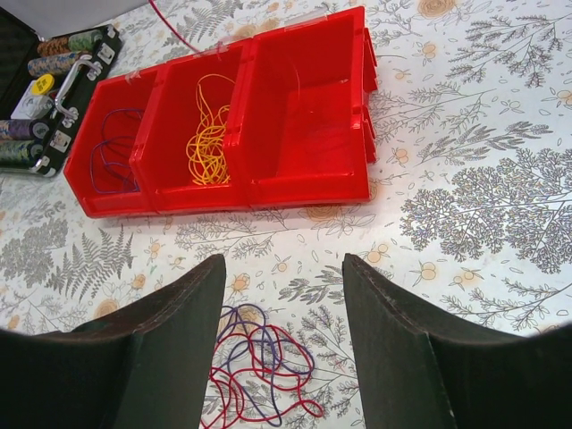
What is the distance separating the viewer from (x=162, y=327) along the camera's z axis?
0.075m

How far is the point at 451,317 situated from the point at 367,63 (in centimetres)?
30.7

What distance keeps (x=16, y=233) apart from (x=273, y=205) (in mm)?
471

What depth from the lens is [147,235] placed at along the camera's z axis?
1.429ft

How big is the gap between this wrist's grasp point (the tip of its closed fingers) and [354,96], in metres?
0.194

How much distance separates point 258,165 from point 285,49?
132mm

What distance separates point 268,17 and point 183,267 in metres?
0.376

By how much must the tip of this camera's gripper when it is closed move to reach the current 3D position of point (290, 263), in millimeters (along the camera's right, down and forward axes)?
(5, 25, 194)

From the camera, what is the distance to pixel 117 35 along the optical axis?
63.3 centimetres

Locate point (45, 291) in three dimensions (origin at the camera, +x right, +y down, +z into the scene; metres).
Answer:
(-0.330, 0.100, 0.474)

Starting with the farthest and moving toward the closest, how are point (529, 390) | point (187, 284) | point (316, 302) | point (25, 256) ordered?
point (25, 256), point (316, 302), point (187, 284), point (529, 390)

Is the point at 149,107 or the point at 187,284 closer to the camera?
the point at 187,284

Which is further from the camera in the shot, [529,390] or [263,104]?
[263,104]

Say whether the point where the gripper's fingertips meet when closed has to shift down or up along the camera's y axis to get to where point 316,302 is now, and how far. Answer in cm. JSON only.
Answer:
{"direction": "down", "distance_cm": 5.7}

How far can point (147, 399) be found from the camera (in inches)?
2.69

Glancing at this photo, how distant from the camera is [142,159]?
1.213ft

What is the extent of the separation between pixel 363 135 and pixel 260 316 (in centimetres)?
19.0

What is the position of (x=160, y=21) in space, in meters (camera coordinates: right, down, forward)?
(-0.228, -0.356, 0.629)

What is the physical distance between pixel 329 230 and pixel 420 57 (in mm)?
213

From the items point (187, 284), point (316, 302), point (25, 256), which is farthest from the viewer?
point (25, 256)

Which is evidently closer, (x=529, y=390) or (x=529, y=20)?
(x=529, y=390)

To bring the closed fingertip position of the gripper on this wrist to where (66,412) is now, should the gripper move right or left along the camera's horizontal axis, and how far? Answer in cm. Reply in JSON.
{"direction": "left", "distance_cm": 2.9}

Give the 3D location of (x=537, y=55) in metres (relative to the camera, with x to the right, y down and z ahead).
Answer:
(0.234, -0.151, 0.323)

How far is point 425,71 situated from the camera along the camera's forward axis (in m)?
0.364

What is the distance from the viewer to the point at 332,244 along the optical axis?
1.094 feet

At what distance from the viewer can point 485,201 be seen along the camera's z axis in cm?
29.3

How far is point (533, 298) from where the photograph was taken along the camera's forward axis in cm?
25.4
